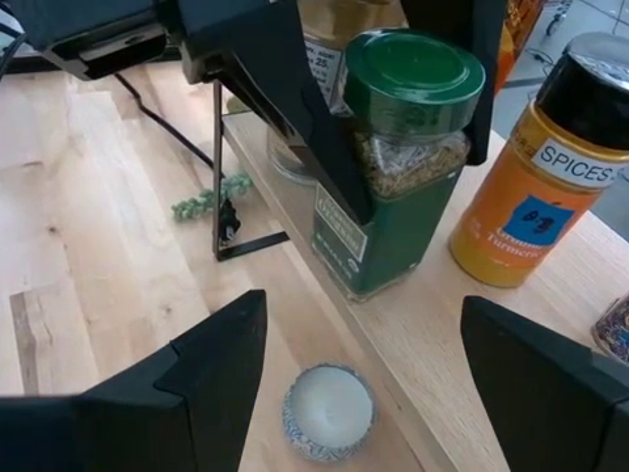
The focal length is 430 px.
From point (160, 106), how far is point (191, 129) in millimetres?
57

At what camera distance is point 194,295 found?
355 mm

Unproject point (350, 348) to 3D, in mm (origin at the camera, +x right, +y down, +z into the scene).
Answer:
(30, 92, 345)

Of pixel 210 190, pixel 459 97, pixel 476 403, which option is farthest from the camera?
pixel 210 190

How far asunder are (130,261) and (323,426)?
21.4 cm

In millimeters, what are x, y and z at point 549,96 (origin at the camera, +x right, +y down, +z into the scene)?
(92, -54, 162)

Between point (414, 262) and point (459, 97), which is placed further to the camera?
point (414, 262)

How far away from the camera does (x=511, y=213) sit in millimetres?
189

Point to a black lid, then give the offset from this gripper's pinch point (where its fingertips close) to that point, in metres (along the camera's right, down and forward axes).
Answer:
[609, 92], offset (0.089, -0.069, 0.035)

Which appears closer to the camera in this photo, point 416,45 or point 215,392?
point 215,392

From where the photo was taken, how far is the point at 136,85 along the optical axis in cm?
54.0

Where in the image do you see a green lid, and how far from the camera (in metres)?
[410, 79], 0.131 metres

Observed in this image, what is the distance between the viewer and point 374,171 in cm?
14.2

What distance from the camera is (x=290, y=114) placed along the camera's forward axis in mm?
125

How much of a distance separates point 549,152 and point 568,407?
127 mm

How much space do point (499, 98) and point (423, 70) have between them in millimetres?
2594

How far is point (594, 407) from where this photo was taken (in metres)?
0.060

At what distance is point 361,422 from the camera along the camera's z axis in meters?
0.276

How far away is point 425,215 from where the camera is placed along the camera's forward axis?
166mm
